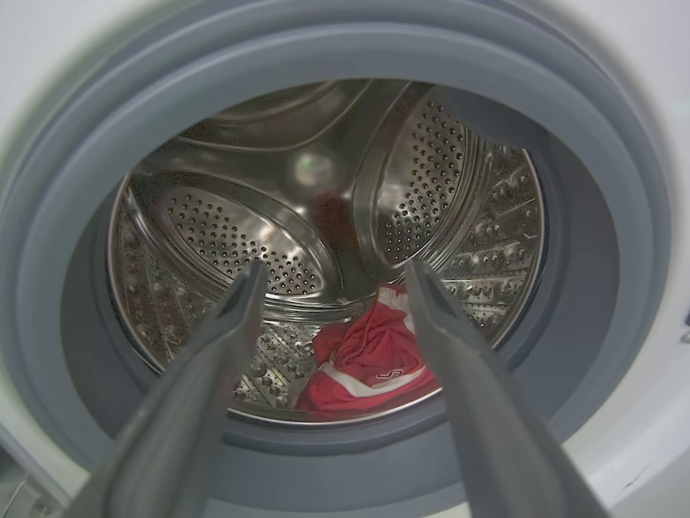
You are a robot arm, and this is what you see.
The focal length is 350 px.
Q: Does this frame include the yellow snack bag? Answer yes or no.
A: no
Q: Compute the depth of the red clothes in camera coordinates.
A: approximately 38.8 centimeters
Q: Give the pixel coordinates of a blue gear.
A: not in the image
